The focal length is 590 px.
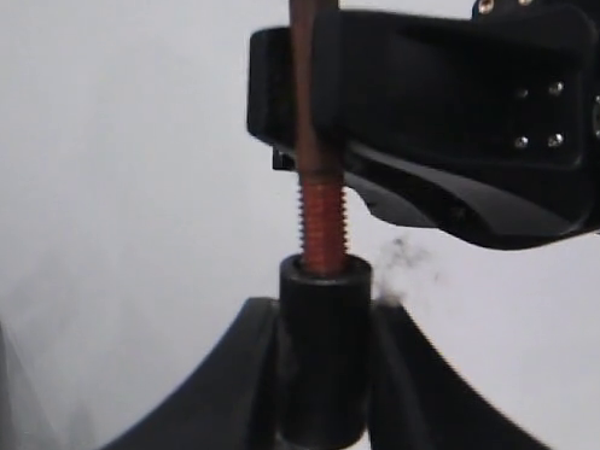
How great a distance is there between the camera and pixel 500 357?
69.9cm

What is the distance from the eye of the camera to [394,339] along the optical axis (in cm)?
9.8

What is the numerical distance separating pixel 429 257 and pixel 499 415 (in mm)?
646

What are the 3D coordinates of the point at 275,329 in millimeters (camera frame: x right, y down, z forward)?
(-4, 18, 106)

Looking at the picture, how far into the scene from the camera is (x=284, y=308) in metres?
0.109

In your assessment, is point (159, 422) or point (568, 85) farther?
point (568, 85)

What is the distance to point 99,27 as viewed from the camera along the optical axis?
85.7 cm

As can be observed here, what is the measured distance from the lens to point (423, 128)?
10.6cm

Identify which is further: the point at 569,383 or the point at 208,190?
the point at 208,190

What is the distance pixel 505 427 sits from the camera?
0.076 m

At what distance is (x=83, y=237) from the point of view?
1007mm

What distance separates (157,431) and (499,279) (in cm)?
64.3

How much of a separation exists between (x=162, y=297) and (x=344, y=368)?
2.874 ft

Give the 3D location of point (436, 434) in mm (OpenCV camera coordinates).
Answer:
(16, 25, 73)

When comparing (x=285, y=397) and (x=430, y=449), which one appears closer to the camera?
(x=430, y=449)

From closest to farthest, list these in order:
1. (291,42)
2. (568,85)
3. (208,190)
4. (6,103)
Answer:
(291,42)
(568,85)
(208,190)
(6,103)

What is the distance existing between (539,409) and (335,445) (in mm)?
661

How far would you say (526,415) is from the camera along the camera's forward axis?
27.66 inches

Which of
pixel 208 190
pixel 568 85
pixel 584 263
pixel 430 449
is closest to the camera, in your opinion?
pixel 430 449

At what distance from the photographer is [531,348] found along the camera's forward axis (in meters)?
0.675

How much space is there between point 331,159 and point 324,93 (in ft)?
0.048

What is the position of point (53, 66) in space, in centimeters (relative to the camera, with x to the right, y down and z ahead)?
(-38.6, -24.8, 92.9)
